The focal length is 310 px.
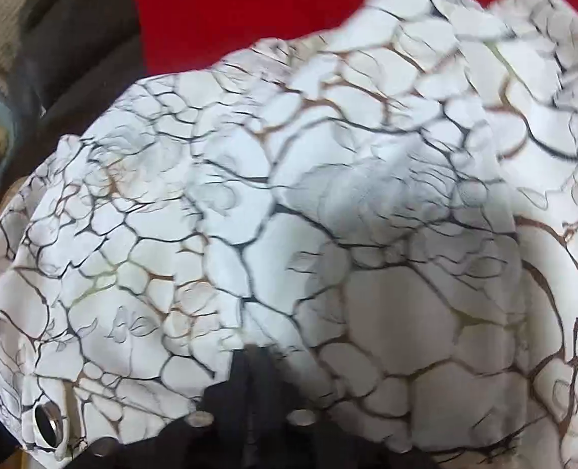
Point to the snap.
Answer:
(48,420)

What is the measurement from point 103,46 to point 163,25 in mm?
186

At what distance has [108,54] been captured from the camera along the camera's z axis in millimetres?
439

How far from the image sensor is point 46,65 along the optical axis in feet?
1.64

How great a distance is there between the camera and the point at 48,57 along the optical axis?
481 millimetres

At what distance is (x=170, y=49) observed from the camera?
0.37 m

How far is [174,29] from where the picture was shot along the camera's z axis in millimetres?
354

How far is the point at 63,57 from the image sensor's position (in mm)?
470

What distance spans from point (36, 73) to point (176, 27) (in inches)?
21.41

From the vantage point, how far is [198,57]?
366 mm

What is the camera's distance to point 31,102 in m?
0.63

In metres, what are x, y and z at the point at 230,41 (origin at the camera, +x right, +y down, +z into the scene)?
(-0.067, -0.264, 0.351)

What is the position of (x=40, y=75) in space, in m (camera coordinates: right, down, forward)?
(-0.615, -0.451, 0.529)

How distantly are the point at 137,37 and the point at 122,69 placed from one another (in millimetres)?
64
